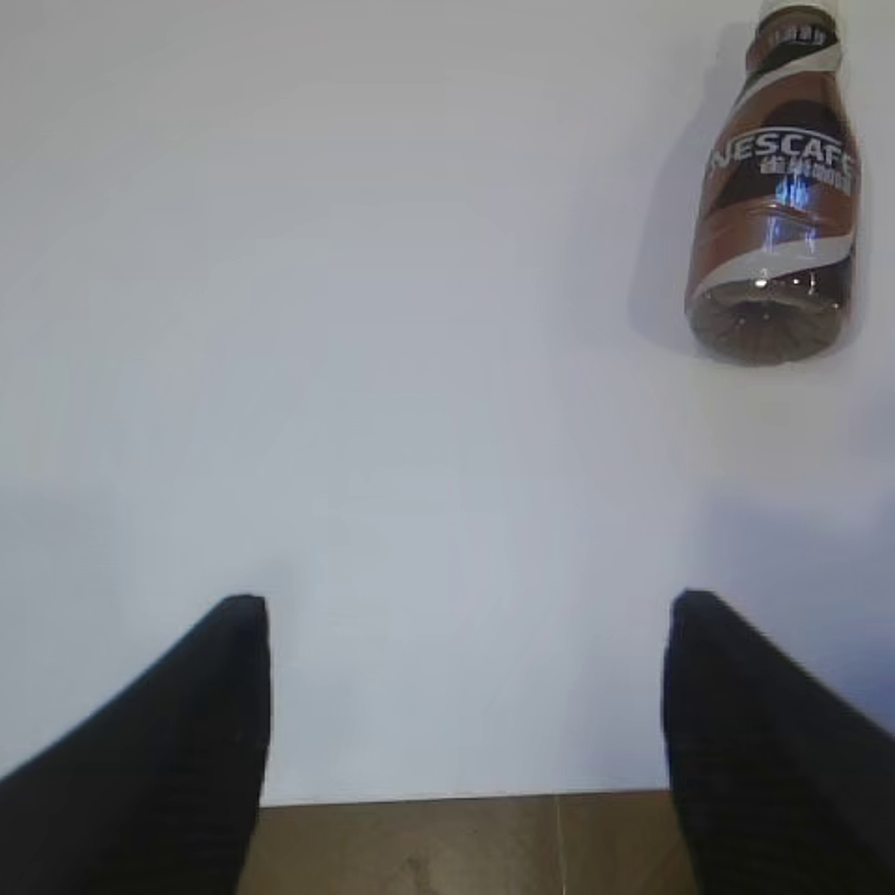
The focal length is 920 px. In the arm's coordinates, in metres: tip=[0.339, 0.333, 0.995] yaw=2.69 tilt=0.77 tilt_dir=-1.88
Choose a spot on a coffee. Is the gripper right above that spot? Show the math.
Coffee: at (774, 185)
Going straight down, the gripper lands at: (544, 748)
Offset right in the picture ≈ 0.090 m
Offset up in the picture ≈ 0.188 m
Picture right, in the arm's axes = (cos(yaw), sin(yaw)) = (cos(2.69), sin(2.69)) = (-0.900, 0.436)
Picture up, in the arm's axes = (-sin(yaw), cos(yaw)) = (-0.436, -0.900)
Move = offset right · picture right + offset up · picture up = 0.090 · (-0.900, 0.436) + 0.188 · (-0.436, -0.900) = (-0.163, -0.130) m
Target = tip + move = (0.339, 0.333) + (-0.163, -0.130) = (0.176, 0.203) m
Distance to move = √((-0.163)² + (-0.130)²) = 0.208 m
Lined up (within 0.02 m)? 0.208 ≥ 0.02, so no
